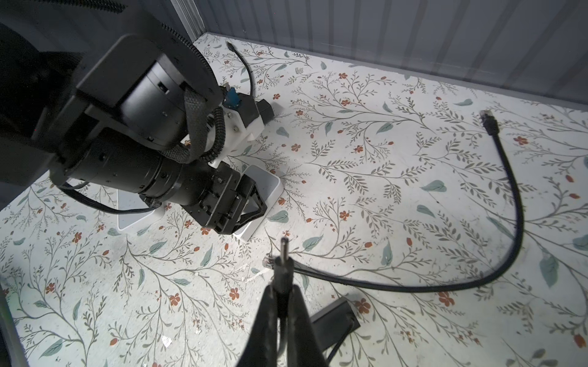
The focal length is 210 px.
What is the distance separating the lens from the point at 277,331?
6.8 centimetres

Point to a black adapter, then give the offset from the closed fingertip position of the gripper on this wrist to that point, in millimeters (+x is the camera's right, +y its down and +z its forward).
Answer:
(334, 318), offset (57, 92, 130)

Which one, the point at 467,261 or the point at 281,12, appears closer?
the point at 467,261

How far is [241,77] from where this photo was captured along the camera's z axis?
1.666 feet

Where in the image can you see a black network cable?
(516,192)

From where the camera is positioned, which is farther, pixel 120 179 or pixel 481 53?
pixel 481 53

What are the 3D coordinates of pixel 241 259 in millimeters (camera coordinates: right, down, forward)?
(-60, 109, 297)

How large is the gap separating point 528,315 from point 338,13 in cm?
52.5

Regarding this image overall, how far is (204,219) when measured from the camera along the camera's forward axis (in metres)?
0.223

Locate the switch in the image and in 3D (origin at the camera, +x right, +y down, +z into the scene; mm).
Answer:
(270, 186), at (-20, 12, 323)

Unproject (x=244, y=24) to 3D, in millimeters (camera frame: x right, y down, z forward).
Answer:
(-112, -419, 599)

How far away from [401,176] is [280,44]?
0.480 meters

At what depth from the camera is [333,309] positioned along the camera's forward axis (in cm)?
23.1

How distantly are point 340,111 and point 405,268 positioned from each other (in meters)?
0.267

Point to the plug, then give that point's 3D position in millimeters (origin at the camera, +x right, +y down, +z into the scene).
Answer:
[283, 253], at (0, 29, 84)

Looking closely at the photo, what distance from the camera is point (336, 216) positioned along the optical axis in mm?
300

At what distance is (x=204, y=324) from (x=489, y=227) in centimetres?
37.7

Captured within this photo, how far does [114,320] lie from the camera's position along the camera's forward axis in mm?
293

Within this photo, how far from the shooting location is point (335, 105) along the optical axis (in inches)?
15.85

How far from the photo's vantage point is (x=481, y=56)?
35.2 centimetres

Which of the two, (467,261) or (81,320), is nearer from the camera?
(467,261)
